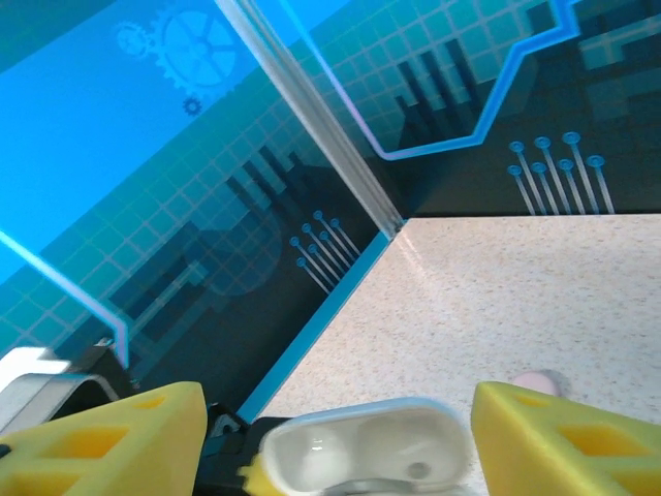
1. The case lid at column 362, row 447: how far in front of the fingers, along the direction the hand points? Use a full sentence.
Projected onto the approach axis, the distance from the fingertips to the case lid at column 362, row 447 comes to 0.008 meters.
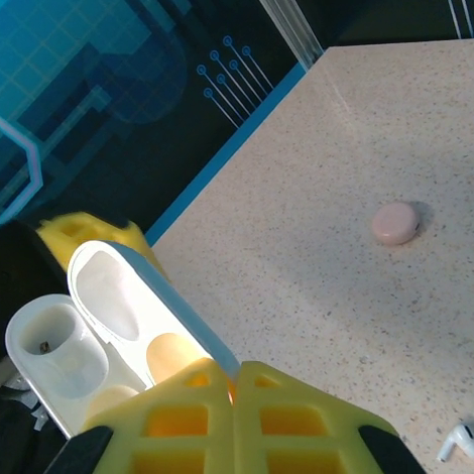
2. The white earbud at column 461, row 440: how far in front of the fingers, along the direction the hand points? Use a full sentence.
Projected onto the approach axis, the distance from the fingertips to the white earbud at column 461, row 440 comes to 0.113 meters.
